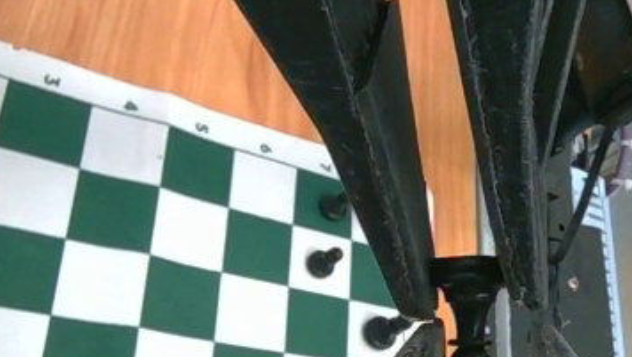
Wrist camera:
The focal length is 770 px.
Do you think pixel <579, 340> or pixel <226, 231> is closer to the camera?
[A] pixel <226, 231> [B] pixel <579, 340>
[A] pixel <226, 231>
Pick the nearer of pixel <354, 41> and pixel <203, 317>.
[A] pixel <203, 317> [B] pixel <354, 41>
[B] pixel <354, 41>
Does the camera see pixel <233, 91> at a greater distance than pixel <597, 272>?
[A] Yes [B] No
[B] No
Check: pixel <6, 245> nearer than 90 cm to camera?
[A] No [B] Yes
[B] Yes
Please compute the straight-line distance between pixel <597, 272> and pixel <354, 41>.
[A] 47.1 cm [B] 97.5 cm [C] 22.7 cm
[A] 47.1 cm
